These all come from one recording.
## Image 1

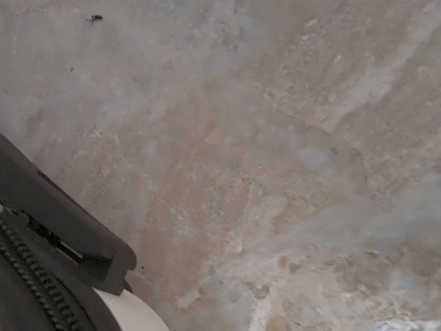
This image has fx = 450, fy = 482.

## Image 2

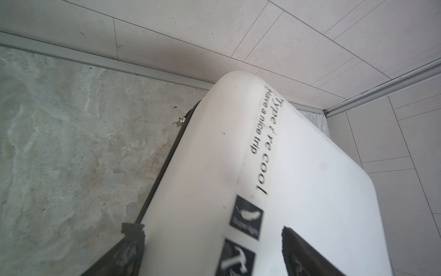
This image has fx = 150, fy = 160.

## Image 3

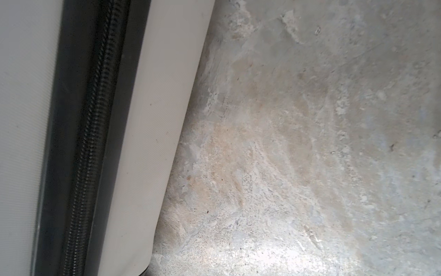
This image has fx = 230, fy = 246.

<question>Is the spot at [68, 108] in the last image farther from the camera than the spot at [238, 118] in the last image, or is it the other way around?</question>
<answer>spot at [238, 118] in the last image</answer>
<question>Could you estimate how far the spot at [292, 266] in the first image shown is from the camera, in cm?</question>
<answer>17.9</answer>
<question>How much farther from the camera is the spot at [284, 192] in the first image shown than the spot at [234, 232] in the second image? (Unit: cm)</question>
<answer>8.4</answer>
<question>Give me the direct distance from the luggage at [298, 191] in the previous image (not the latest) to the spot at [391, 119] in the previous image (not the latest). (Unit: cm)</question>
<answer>65.2</answer>
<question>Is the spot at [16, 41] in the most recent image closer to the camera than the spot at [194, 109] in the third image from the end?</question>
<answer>Yes.</answer>
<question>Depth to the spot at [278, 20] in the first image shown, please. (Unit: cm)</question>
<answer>21.1</answer>
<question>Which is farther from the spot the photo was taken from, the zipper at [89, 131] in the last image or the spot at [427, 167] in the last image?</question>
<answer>spot at [427, 167] in the last image</answer>
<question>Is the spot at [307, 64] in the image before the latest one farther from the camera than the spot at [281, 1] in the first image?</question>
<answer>Yes.</answer>
